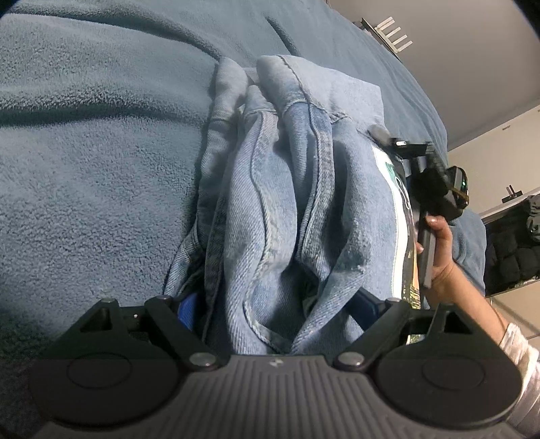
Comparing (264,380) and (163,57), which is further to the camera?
(163,57)

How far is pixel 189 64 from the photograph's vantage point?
0.15 meters

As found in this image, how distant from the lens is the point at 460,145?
6.599 feet

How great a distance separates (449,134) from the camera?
192.7cm

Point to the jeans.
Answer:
(287, 209)

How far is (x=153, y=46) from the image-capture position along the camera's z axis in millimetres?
131

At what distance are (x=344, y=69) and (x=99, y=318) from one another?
1.732 feet

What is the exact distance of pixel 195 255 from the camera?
13.9cm

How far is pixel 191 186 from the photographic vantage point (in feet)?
0.49

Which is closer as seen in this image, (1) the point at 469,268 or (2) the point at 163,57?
(2) the point at 163,57

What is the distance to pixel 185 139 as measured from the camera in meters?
0.15

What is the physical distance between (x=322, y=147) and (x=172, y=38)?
15.5 cm

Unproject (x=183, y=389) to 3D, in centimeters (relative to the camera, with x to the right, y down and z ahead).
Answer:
(-2.1, 3.8, 4.8)

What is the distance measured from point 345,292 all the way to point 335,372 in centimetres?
6.7

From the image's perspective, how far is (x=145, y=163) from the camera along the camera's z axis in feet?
0.42

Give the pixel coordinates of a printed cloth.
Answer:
(403, 216)

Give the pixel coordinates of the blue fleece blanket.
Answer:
(101, 152)

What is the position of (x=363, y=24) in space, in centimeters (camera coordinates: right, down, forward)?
(61.1, -137.7, 120.3)

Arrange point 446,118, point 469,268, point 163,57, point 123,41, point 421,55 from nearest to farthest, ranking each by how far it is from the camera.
point 123,41 < point 163,57 < point 469,268 < point 421,55 < point 446,118

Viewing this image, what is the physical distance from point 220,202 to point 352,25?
97.1 cm
